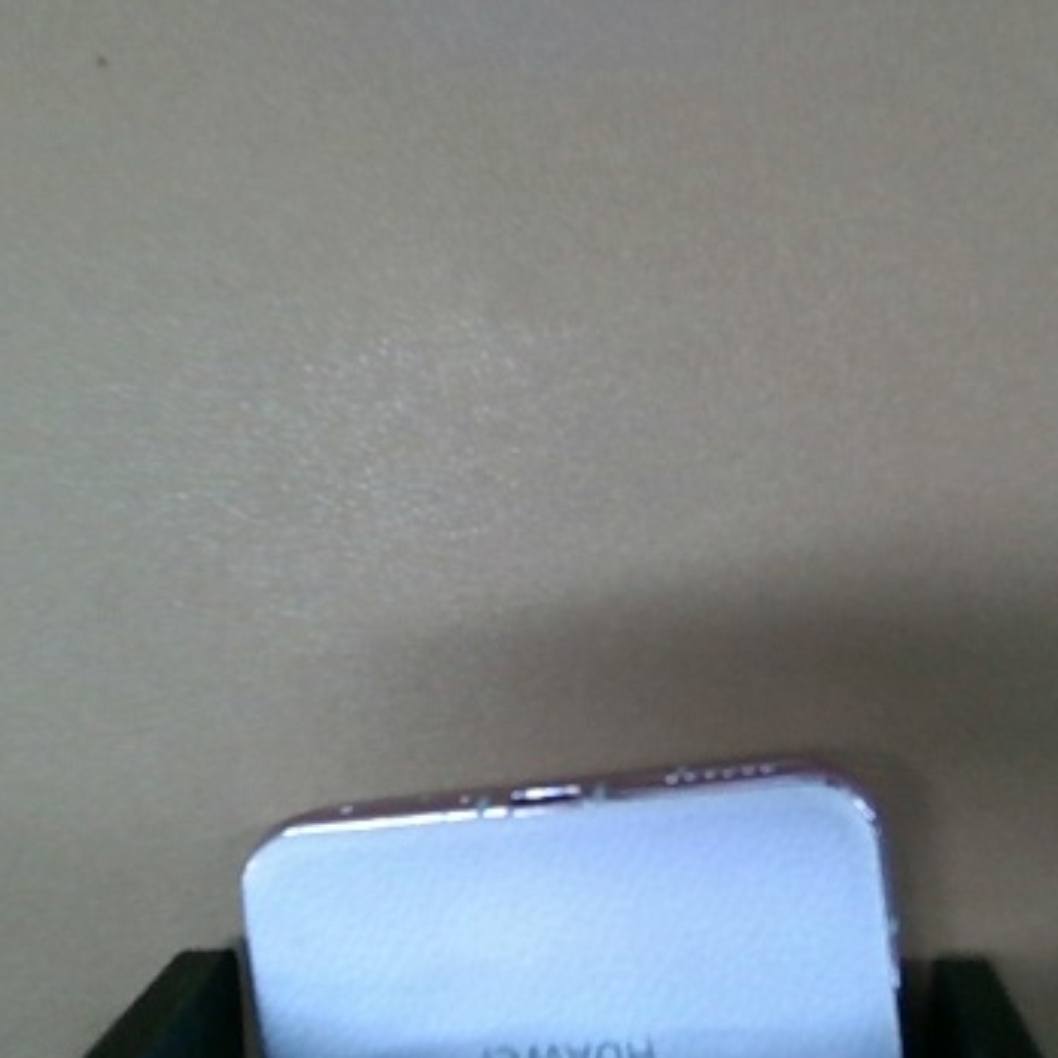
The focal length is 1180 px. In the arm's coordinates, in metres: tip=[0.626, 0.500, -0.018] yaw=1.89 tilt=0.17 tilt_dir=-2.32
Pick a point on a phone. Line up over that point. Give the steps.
Phone: pixel (585, 1044)
Going straight down, the gripper lands at: (599, 989)
Offset right in the image ~ 0.003 m
Offset up in the image ~ 0.003 m
Image right, in the arm's axes = (cos(yaw), sin(yaw)) = (cos(1.89), sin(1.89)) = (-0.314, 0.949)
Image up, in the arm's axes = (-sin(yaw), cos(yaw)) = (-0.949, -0.314)
Move = offset right * image right + offset up * image up = 0.003 * (-0.314, 0.949) + 0.003 * (-0.949, -0.314) = (-0.004, 0.002) m
Target = tip + move = (0.626, 0.500) + (-0.004, 0.002) = (0.622, 0.502) m
Distance to move = sqrt((-0.004)**2 + 0.002**2) = 0.004 m
Lined up already (within 0.02 m)? 0.004 < 0.02, so yes
